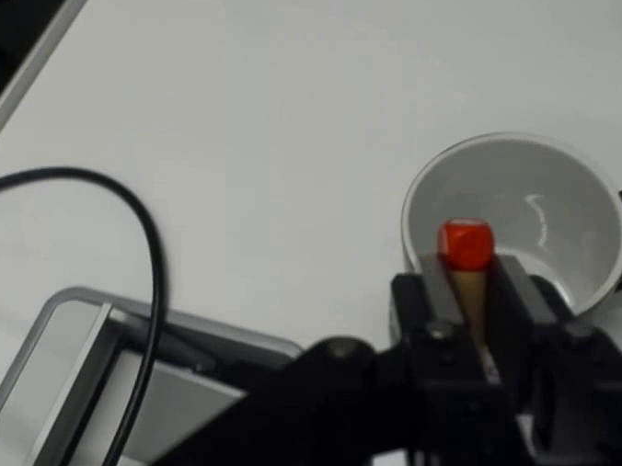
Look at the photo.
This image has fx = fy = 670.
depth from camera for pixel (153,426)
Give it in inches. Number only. 13.8
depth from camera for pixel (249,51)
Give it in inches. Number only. 18.5
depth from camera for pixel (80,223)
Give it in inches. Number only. 16.6
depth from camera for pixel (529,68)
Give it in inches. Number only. 16.4
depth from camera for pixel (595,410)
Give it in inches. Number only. 3.9
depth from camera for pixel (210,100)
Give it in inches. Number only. 17.8
